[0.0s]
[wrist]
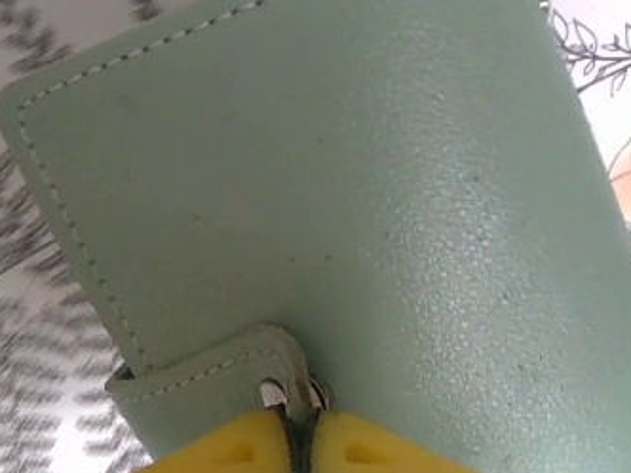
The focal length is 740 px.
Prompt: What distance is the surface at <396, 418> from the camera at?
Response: Close to 3.9 inches.

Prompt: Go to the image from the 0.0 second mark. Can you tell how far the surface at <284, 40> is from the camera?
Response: Maybe 3.5 inches.

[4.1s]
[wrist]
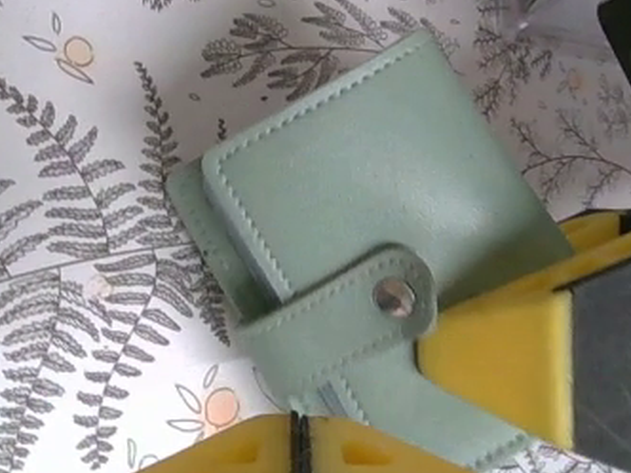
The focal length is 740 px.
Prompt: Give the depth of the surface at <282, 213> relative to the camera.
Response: Approximately 6.6 inches.

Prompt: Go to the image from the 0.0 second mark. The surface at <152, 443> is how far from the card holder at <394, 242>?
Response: About 1.7 inches.

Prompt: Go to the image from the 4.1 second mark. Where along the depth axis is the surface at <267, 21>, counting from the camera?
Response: Approximately 8.4 inches.

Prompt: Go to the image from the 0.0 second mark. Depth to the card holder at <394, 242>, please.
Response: It's about 3.7 inches away.

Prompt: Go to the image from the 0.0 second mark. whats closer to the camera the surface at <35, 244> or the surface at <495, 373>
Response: The surface at <495, 373>, it seems.

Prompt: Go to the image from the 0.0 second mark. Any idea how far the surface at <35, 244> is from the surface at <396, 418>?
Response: 2.7 inches

